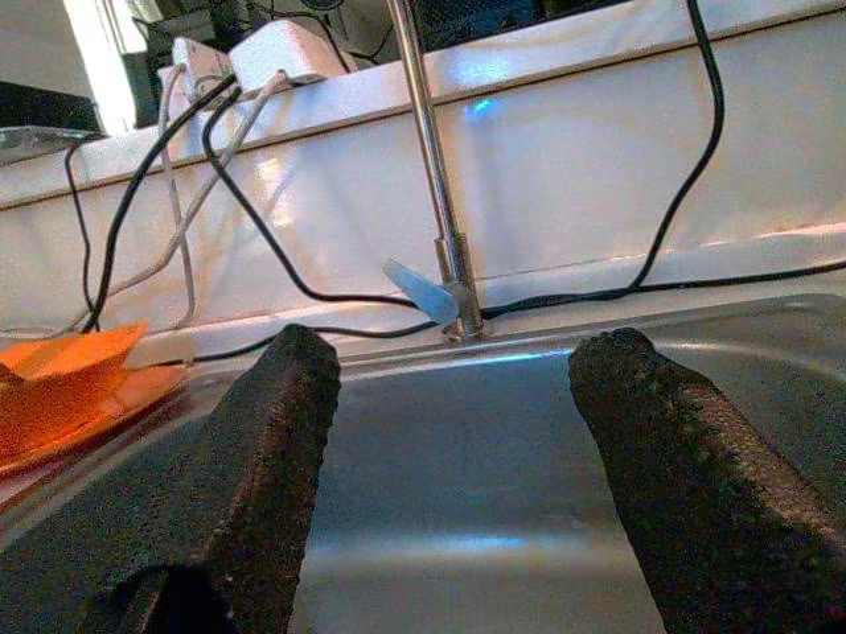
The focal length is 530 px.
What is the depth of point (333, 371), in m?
0.101
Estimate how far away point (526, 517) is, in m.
0.428
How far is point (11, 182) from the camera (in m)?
0.537
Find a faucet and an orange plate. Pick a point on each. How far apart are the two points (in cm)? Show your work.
Faucet: at (451, 243), depth: about 42.8 cm
Orange plate: at (146, 386), depth: about 44.3 cm
Offset across the image: about 28.0 cm
Depth offset = 44.3 - 42.8 = 1.5 cm
Straight-line distance = sqrt(offset across the image^2 + depth offset^2) = sqrt(28.0^2 + 1.5^2) = 28.0 cm
